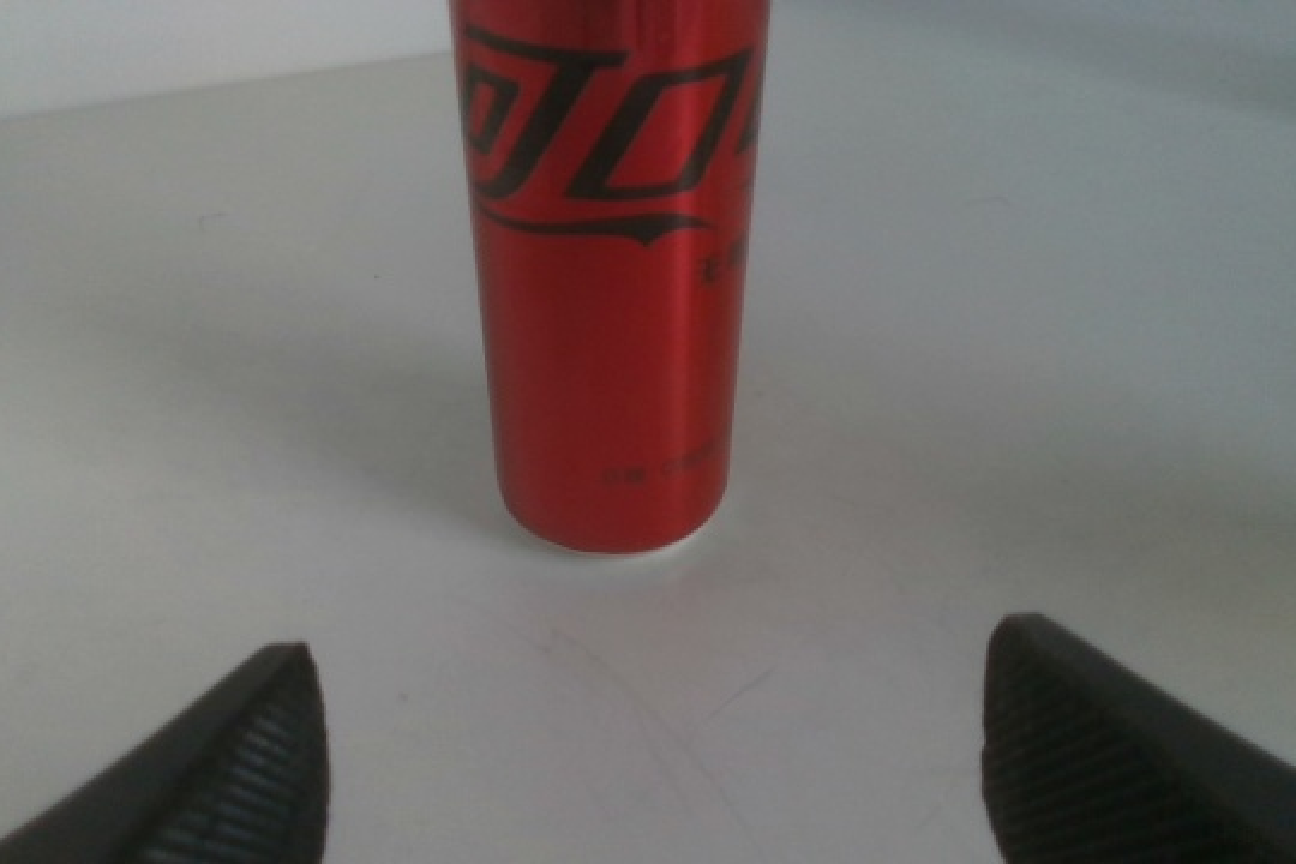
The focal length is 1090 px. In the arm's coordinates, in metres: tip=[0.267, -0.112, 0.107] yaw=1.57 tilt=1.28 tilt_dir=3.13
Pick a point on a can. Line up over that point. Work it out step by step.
Can: at (613, 267)
Where the gripper would land: below the picture
Gap right in the picture ≈ -0.005 m
Gap up in the picture ≈ 0.093 m
Picture right, in the arm's axes = (cos(yaw), sin(yaw)) = (cos(1.57), sin(1.57)) = (0.001, 1.000)
Picture up, in the arm's axes = (-sin(yaw), cos(yaw)) = (-1.000, 0.001)
Move = gap right × picture right + gap up × picture up = -0.005 × (0.001, 1.000) + 0.093 × (-1.000, 0.001) = (-0.093, -0.005) m
Target = tip + move = (0.267, -0.112) + (-0.093, -0.005) = (0.174, -0.117) m
Length of the move = √((-0.093)² + (-0.005)²) = 0.093 m
Lined up before moving (within 0.02 m)? 0.093 ≥ 0.02, so no
